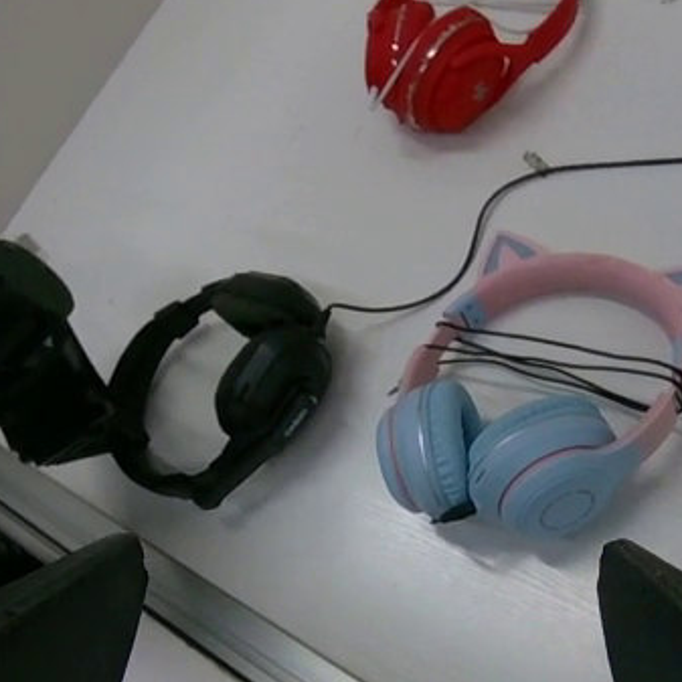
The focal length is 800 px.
> Should a rope on the pink-and-blue cat-ear headphones be pulled leftwards to centre it in the frame?
(a) yes (b) no
a
> Nudging the pink-and-blue cat-ear headphones sideways with fingers on its left side in the camera's view: away from the gripper or toward the gripper?
(a) away from the gripper (b) toward the gripper
a
> Which direction, right or left as seen by the camera, moves the earcup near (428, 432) horizontally farther from the padded headband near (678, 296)?
(a) right (b) left
b
> Asked to hand over the right-hand one of the two as seen in the picture, which would you give, the earcup or the padded headband?
(a) the earcup (b) the padded headband
b
> With a dark bar growing down from the image's top, would the earcup stay uncovered longer than the padded headband?
(a) yes (b) no
a
